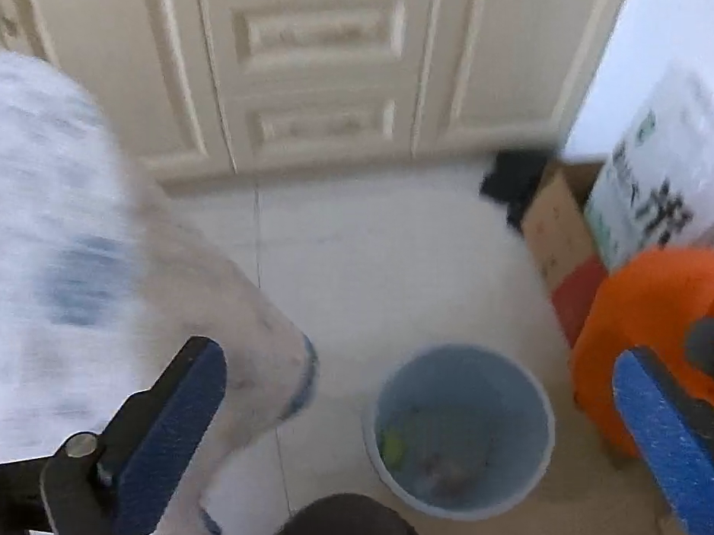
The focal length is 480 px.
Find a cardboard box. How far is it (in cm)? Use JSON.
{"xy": [561, 243], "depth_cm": 97.2}
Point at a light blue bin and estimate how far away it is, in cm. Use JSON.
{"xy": [460, 429], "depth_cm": 76.4}
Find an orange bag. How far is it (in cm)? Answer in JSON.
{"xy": [663, 291], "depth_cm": 58.1}
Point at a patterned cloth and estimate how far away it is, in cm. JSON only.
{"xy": [24, 281], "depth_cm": 15.2}
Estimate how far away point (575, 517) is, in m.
0.713
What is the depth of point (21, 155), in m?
0.192
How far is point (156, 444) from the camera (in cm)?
7.2
